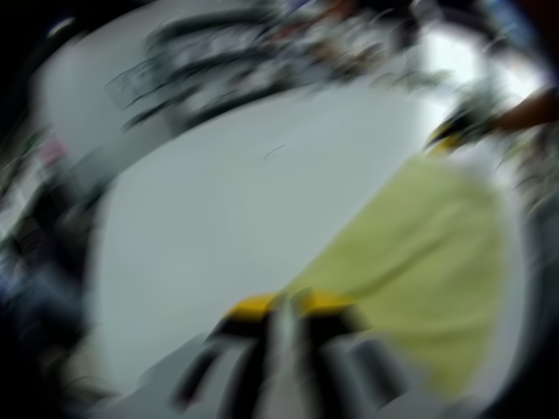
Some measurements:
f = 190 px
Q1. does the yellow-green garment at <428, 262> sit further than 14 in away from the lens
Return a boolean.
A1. False

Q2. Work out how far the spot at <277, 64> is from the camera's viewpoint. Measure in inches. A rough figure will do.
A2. 90 in

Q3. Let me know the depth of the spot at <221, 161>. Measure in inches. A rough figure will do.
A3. 16 in

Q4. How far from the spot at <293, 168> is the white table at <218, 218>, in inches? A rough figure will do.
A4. 6 in

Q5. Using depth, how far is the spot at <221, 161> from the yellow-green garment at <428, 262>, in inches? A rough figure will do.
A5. 17 in

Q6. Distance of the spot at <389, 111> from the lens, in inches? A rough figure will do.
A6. 21 in

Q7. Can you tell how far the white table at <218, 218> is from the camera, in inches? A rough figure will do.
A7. 10 in

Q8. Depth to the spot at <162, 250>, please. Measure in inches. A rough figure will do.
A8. 9 in

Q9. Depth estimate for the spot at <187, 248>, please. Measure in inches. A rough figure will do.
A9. 9 in

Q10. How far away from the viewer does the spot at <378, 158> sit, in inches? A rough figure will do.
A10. 12 in

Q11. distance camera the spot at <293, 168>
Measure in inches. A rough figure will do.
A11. 12 in

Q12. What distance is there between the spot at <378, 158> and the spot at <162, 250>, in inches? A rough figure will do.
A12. 16 in

